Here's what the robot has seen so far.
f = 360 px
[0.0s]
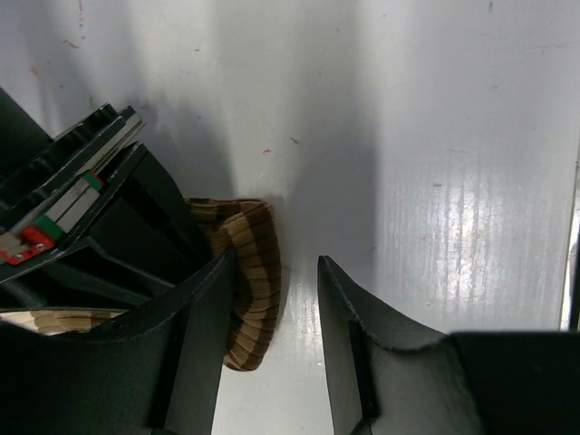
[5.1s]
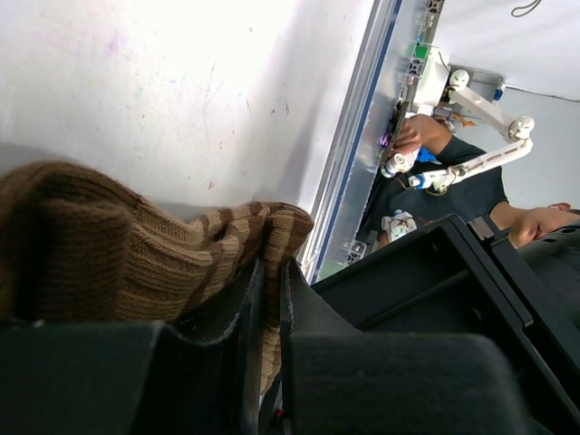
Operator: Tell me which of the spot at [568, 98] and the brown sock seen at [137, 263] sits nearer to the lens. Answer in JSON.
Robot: {"answer": "brown sock seen at [137, 263]"}
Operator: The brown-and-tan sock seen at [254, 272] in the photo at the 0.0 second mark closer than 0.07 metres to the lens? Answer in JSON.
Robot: {"answer": false}
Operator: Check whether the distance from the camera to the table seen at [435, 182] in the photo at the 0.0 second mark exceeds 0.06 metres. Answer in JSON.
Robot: {"answer": true}
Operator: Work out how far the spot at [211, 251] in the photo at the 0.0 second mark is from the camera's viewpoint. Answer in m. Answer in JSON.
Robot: {"answer_m": 0.161}
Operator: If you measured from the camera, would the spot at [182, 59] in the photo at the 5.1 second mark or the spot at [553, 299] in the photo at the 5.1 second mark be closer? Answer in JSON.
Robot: {"answer": "spot at [182, 59] in the photo at the 5.1 second mark"}
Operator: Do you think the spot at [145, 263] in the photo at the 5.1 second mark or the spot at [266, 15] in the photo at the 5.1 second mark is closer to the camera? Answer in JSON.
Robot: {"answer": "spot at [145, 263] in the photo at the 5.1 second mark"}
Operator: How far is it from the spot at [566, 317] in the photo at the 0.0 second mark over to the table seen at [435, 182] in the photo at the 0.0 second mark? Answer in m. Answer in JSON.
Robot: {"answer_m": 0.077}
